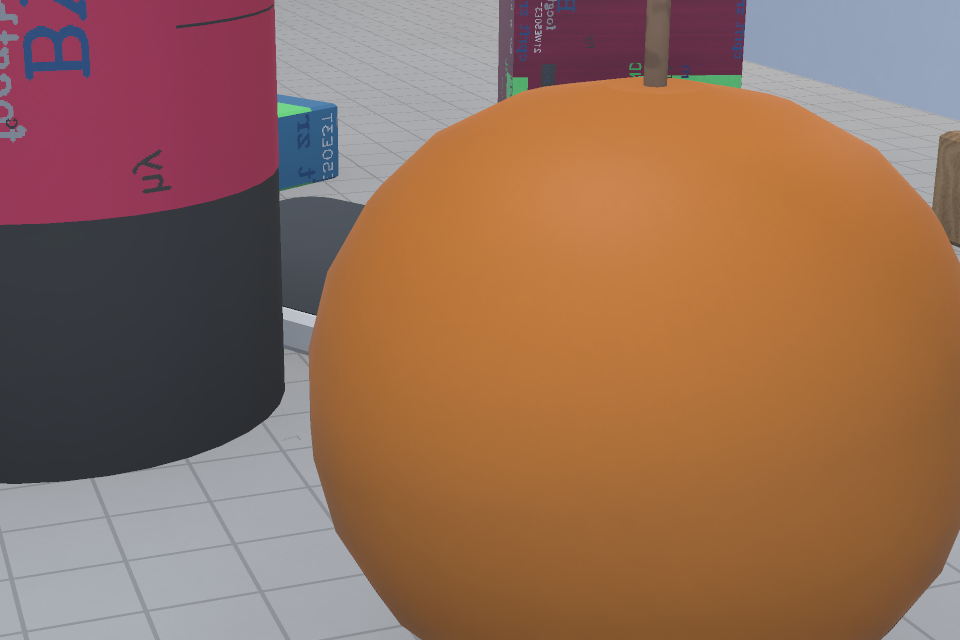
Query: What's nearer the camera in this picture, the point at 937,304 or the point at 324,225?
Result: The point at 937,304.
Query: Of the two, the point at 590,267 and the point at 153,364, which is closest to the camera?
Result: The point at 590,267.
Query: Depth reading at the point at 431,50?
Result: Around 66.0 cm.
